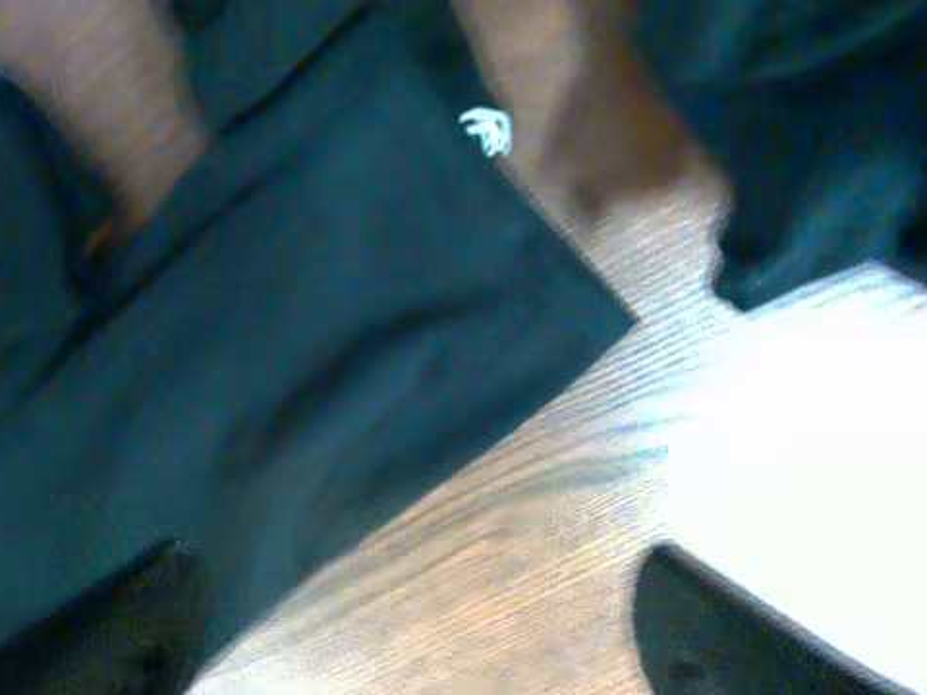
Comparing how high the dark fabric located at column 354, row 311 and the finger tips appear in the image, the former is higher.
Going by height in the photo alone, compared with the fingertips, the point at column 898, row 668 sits lower.
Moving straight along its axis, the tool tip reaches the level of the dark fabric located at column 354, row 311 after 0.117m.
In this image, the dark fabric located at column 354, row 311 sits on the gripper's left.
